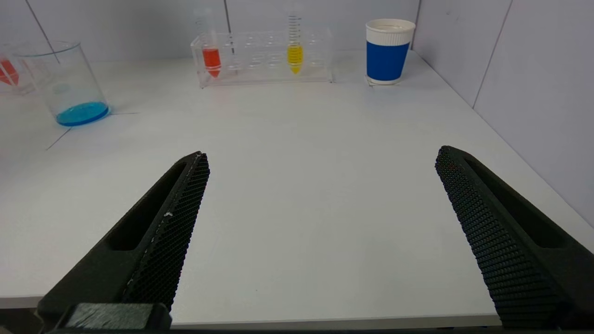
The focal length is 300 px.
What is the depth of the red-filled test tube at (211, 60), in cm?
49.0
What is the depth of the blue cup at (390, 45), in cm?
49.8
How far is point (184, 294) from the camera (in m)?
0.227
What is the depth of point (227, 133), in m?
0.409
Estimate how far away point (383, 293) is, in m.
0.222
